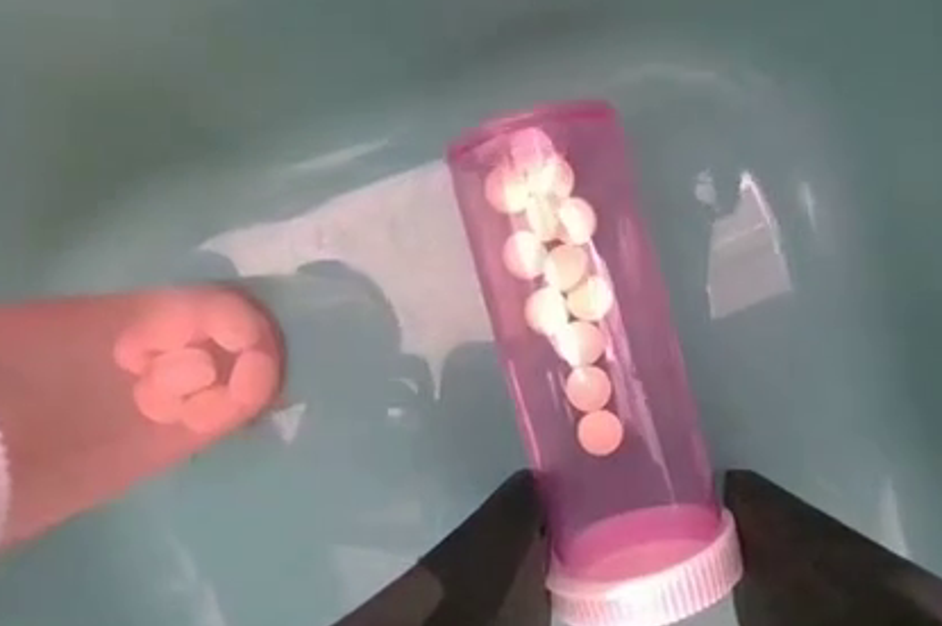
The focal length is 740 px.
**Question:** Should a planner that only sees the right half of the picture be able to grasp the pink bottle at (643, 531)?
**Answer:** yes

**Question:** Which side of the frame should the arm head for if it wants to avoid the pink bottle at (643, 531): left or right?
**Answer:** left

